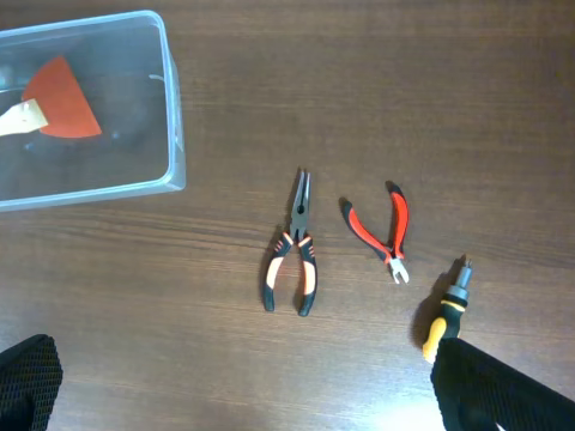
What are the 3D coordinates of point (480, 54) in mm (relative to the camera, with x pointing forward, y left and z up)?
(499, -235, 197)

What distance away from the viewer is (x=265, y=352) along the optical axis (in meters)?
0.451

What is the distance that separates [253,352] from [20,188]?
1.182ft

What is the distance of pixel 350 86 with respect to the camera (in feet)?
1.608

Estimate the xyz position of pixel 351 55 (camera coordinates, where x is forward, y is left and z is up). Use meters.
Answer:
(0.495, -0.079, 0.200)

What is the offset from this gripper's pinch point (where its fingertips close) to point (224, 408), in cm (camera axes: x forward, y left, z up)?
(34.9, 6.3, -18.9)

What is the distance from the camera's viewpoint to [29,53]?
1.358ft

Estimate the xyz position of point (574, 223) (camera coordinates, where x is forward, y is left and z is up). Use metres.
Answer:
(0.478, -0.325, -0.009)

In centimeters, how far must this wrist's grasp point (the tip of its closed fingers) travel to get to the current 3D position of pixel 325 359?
38.5

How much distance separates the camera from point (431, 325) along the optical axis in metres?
0.459

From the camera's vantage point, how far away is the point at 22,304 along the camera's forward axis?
449mm

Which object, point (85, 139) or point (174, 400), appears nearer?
point (174, 400)

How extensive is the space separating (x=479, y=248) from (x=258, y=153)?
281 mm

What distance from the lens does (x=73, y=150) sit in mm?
472

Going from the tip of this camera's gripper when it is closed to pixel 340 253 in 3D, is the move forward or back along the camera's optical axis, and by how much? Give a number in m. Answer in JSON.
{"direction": "forward", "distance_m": 0.372}

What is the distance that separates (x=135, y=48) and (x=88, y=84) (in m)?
0.088

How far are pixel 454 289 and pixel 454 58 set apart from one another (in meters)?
0.280

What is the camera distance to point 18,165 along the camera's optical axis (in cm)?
46.8

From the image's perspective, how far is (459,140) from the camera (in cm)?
48.6

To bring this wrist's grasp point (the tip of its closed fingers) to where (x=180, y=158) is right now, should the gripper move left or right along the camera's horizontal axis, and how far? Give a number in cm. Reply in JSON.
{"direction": "left", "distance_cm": 11.1}

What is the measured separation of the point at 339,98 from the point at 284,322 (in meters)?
0.279

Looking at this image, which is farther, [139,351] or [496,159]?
[496,159]

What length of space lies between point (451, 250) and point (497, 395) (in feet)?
1.382

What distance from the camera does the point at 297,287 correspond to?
46.0cm
